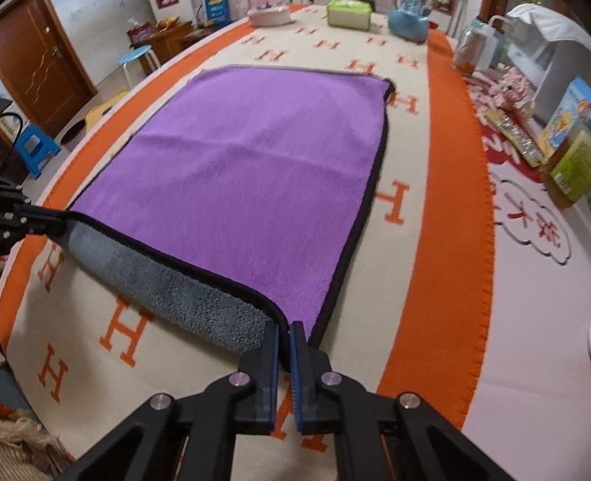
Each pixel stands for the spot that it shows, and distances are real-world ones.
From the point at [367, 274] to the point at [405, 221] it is 5.8 centimeters.
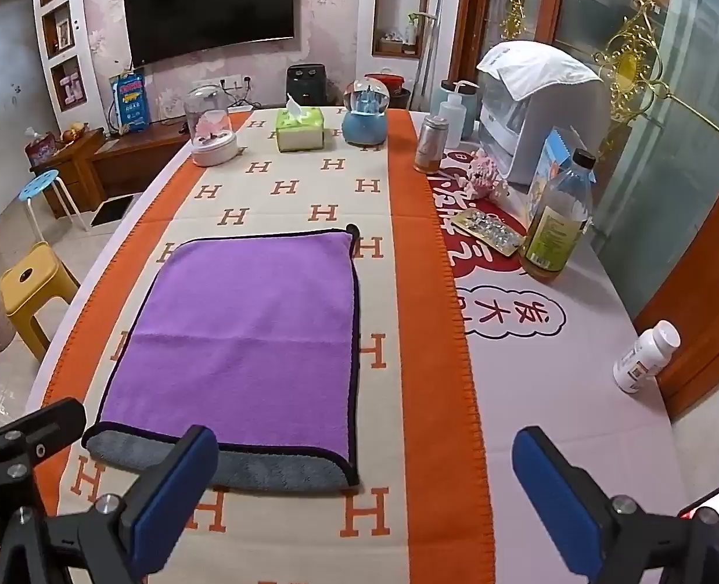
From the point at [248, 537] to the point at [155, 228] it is 50.8 centimeters.
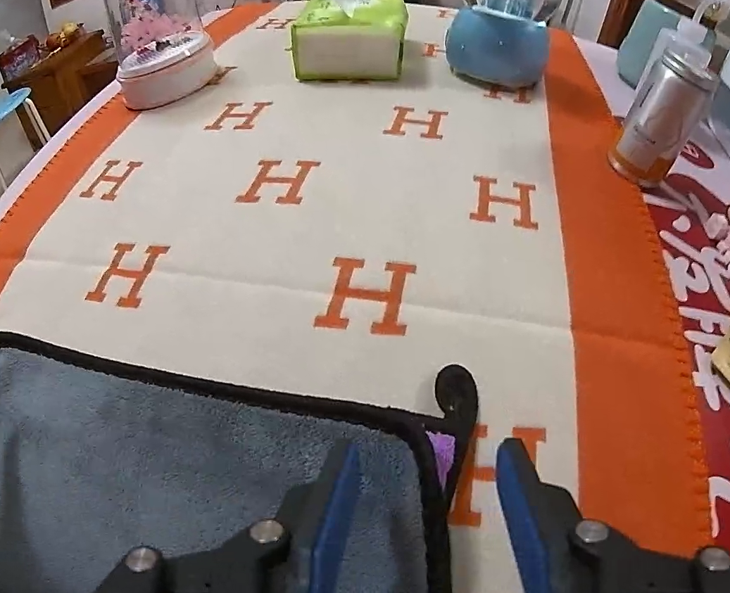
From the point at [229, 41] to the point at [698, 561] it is 61.0 centimeters.
